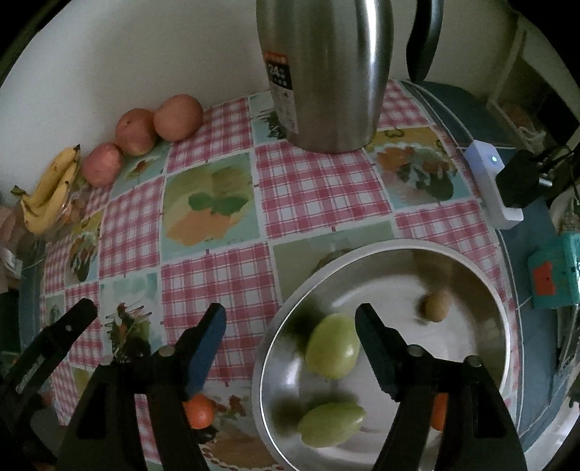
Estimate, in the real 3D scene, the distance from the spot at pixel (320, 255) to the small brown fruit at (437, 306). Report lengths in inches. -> About 4.5 in.
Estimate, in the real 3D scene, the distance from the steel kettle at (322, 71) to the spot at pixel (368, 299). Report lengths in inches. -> About 7.6 in.
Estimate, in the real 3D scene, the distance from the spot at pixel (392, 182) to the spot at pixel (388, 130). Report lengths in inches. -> About 3.5 in.
